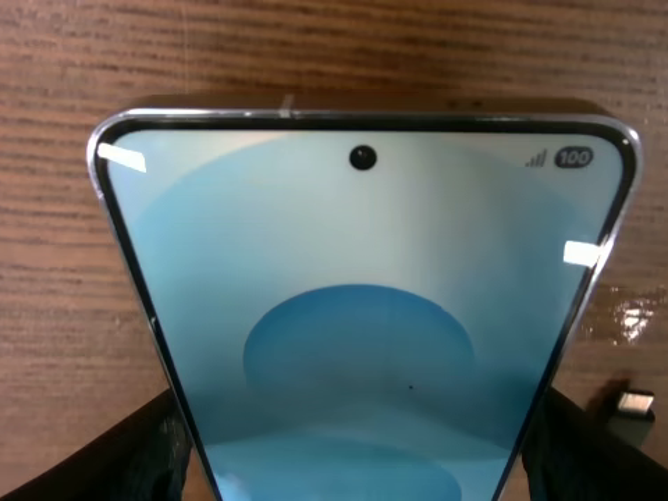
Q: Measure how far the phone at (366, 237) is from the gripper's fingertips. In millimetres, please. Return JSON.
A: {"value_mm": 47}
